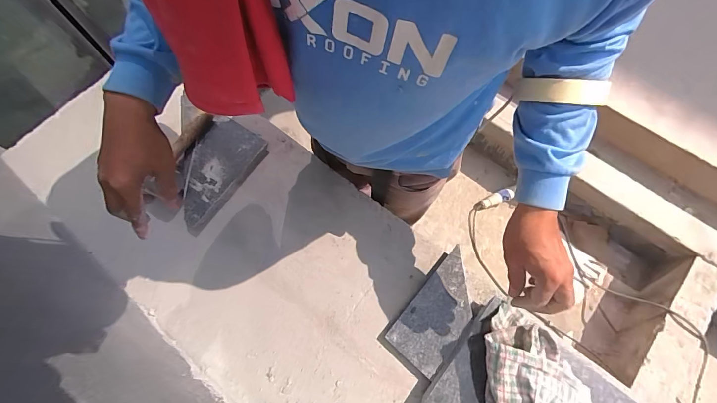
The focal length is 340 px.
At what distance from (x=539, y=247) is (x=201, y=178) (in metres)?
0.608

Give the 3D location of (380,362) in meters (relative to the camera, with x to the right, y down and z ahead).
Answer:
(0.036, 0.268, 0.572)

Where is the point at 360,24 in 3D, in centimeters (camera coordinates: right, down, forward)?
(0.2, -11.9, 23.1)

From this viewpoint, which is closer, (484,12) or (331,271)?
(484,12)

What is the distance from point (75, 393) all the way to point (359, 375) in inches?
14.77

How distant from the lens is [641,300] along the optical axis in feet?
4.050

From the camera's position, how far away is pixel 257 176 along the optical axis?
27.35 inches

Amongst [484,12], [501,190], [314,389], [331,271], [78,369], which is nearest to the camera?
[484,12]

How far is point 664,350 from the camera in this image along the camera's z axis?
1.047m

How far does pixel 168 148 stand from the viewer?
1.432 feet

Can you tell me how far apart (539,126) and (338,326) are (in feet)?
1.432

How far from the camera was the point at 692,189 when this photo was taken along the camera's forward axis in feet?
4.721

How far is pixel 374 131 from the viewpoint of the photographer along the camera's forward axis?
1.217ft

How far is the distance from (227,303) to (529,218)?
51.5 cm

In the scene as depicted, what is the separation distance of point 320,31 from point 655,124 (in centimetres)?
180.3

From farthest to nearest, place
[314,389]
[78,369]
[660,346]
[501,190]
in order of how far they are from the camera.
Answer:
[501,190] → [660,346] → [314,389] → [78,369]

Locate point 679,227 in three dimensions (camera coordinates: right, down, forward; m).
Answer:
(1.121, 0.091, 1.196)

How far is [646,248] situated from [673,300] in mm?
237

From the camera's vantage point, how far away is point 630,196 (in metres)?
1.256

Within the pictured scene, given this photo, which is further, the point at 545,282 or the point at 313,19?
the point at 545,282

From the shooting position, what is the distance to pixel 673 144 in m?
1.454

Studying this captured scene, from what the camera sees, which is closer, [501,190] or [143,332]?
[143,332]

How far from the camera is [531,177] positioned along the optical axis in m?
0.406
